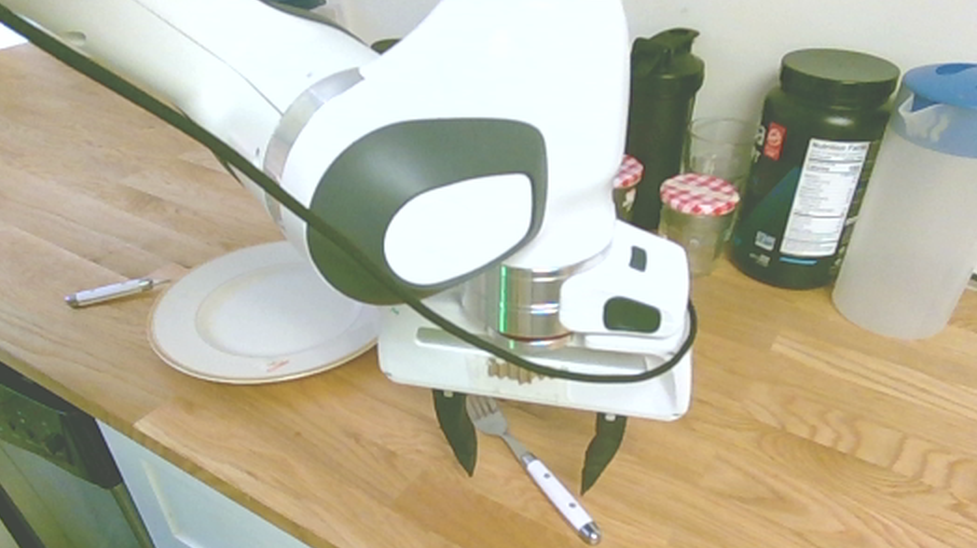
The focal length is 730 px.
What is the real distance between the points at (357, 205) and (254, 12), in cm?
13.1
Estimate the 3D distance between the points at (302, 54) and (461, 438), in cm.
27.9
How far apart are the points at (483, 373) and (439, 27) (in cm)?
21.9
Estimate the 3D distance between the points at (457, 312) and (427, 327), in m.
0.03
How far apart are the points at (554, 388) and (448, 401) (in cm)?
8.0
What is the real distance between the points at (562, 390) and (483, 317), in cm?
8.1
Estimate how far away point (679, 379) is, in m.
0.42
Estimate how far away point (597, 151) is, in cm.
33.8
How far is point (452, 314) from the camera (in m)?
0.44
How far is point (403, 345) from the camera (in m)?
0.46
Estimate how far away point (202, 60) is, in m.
0.33
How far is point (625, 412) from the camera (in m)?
0.46
